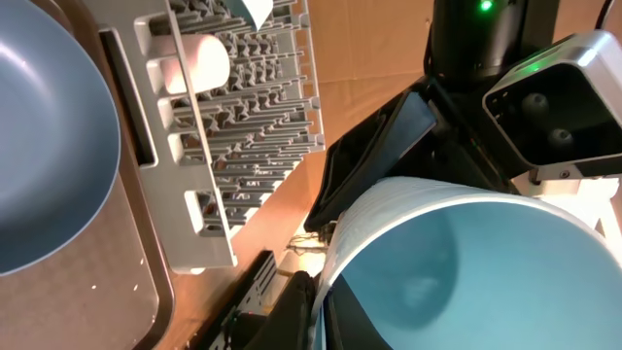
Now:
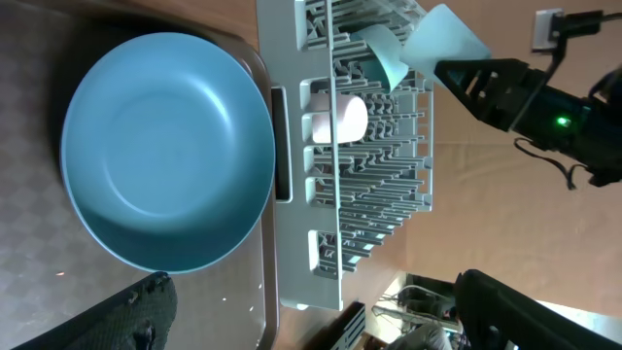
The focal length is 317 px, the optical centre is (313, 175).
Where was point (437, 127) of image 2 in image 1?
[322, 66]
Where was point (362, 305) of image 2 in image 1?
[271, 252]
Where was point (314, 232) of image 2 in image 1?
[191, 193]
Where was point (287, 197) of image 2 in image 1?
[152, 161]
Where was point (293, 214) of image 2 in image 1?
[163, 177]
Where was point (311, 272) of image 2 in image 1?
[197, 235]
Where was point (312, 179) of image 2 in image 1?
[176, 136]
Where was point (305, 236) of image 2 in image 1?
[182, 199]
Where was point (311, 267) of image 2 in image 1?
[196, 230]
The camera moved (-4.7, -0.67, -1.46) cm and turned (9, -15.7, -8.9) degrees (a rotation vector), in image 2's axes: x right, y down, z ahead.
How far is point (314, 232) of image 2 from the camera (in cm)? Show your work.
In image 1: (191, 193)
Lens distortion: small
With the camera's turn undone = (191, 193) rotated by (-9, 15.7, 8.9) degrees = (277, 229)
Parallax in x = 277 - 314 = -37 px
Pixels from centre = 277 - 313 = -36 px
Depth = (focal length * move right - pixels from centre * move ahead) / parallax = (317 * (-4.7) - (-36) * (-1.46)) / (-37) = (-1489.9 - 52.56) / (-37) = -1542.46 / (-37) = 41.7 cm
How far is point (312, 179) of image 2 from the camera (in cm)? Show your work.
In image 1: (176, 136)
Lens distortion: small
With the camera's turn undone = (176, 136) rotated by (-9, 15.7, 8.9) degrees = (274, 175)
Parallax in x = 274 - 312 = -38 px
Pixels from centre = 274 - 313 = -39 px
Depth = (focal length * move right - pixels from centre * move ahead) / parallax = (317 * (-4.7) - (-39) * (-1.46)) / (-38) = (-1489.9 - 56.94) / (-38) = -1546.84 / (-38) = 40.7 cm
